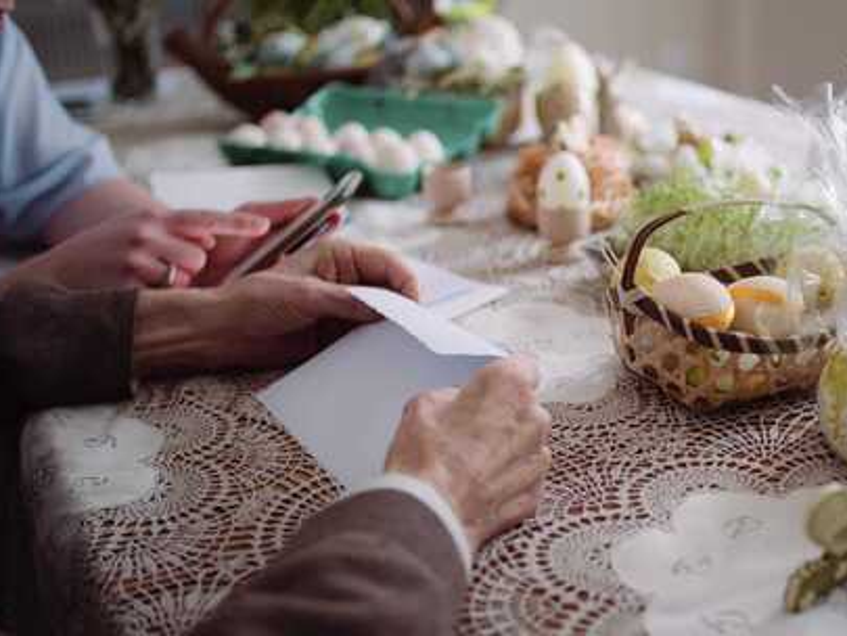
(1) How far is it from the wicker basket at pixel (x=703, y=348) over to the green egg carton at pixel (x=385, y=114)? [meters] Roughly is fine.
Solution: Roughly 0.8 meters in a straight line.
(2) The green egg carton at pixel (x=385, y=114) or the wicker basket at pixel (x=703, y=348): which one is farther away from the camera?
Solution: It's the green egg carton.
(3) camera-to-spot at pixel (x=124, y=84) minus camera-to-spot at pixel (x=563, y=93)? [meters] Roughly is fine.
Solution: 0.3 meters more distance.
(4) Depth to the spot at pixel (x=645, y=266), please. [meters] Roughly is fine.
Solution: Maybe 1.1 meters.
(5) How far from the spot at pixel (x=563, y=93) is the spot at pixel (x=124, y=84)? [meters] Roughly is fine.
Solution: They're about 0.6 meters apart.
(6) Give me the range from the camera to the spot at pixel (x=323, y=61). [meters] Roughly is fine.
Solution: 1.8 meters or so.
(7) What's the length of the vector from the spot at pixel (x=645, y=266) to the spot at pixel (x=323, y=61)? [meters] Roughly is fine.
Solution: I get 0.8 meters.
